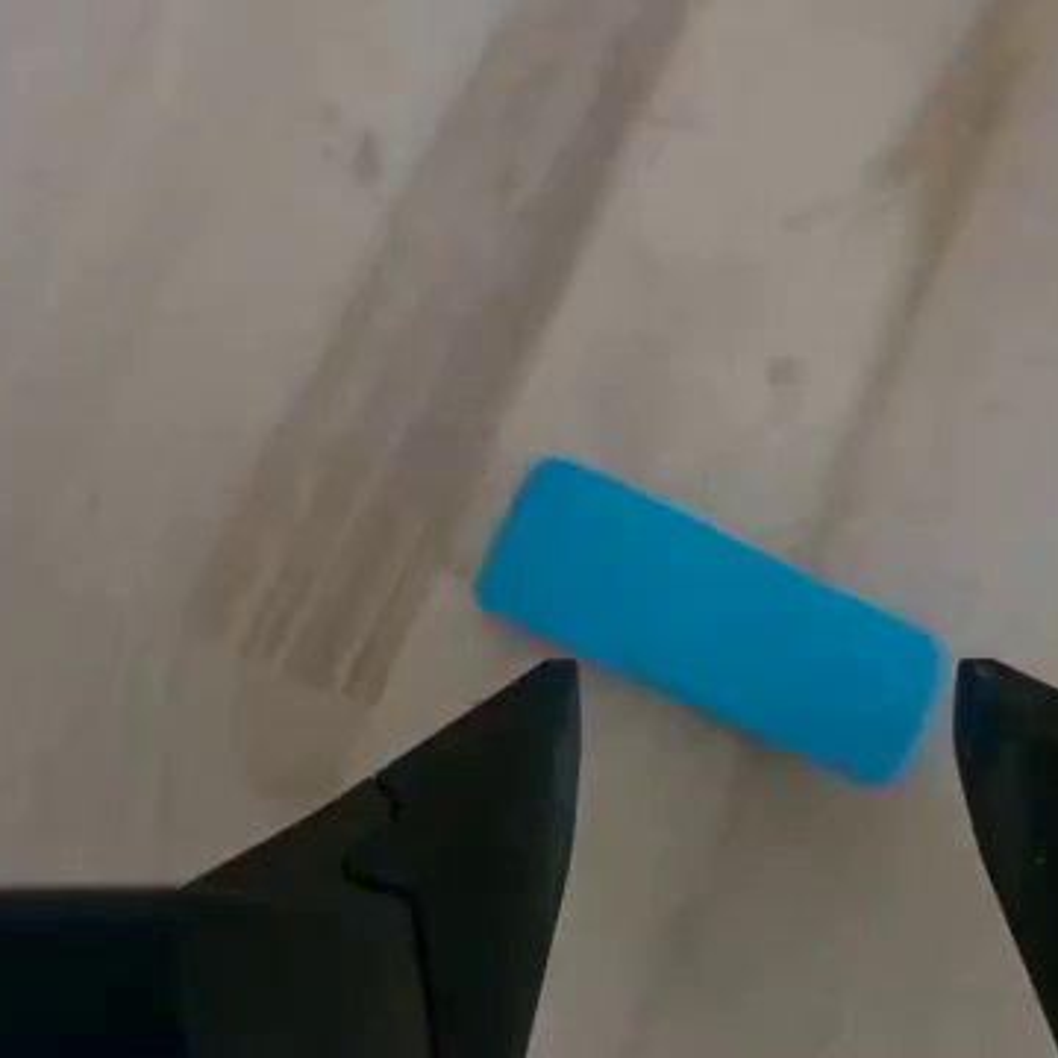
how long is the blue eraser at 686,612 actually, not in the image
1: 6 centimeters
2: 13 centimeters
1
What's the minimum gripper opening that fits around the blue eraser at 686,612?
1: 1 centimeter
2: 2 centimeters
2
